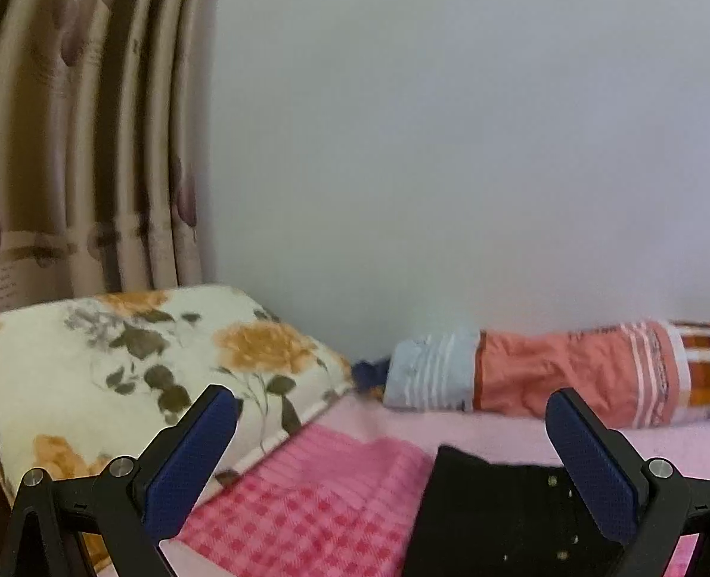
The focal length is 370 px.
Is the spot at pixel (447, 121) farther from the camera than the spot at pixel (670, 336), or is it the other way around?
=> spot at pixel (447, 121)
Say the depth of the spot at pixel (326, 15). (Unit: millimeters) Just the number.
=> 661
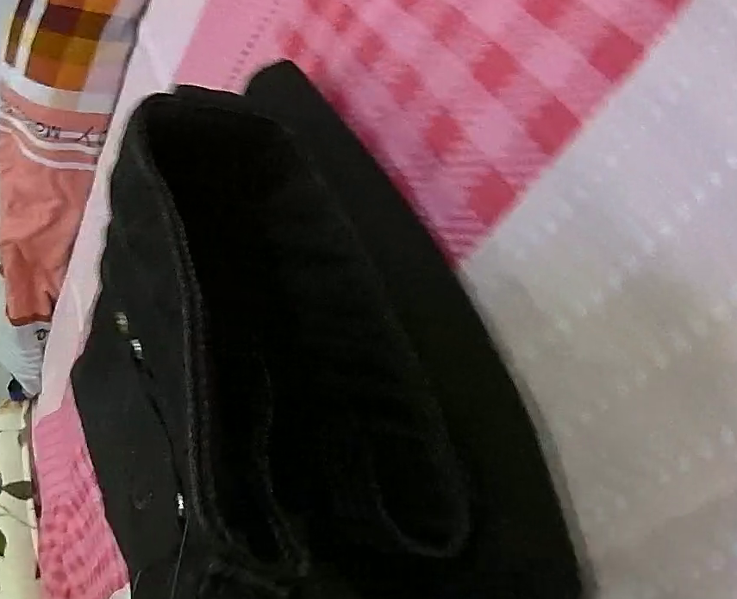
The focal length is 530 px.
Is the spot at pixel (56, 267) farther from the camera than the spot at pixel (454, 114), or is it the other way around?
=> spot at pixel (56, 267)
Say the depth of the spot at pixel (534, 252). (Unit: millimeters) Just the number.
=> 124
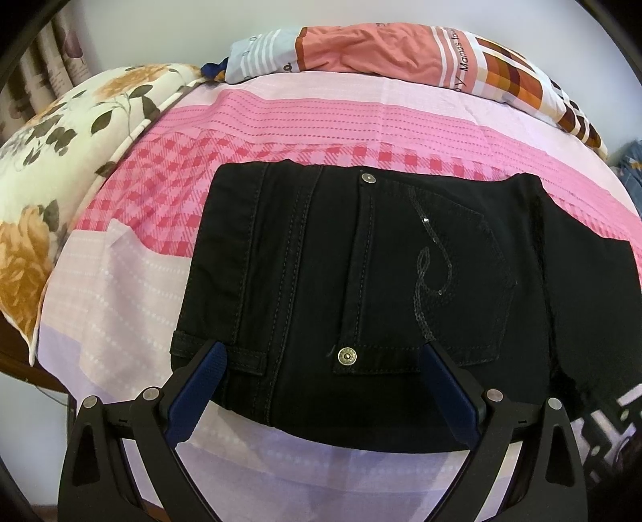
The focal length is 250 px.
Is the spot at pixel (155, 336) farther from the camera than the spot at pixel (131, 382), or is it the other way around?
=> spot at pixel (155, 336)
Say the depth of the spot at pixel (196, 229). (Unit: millimeters) Just the number.
=> 187
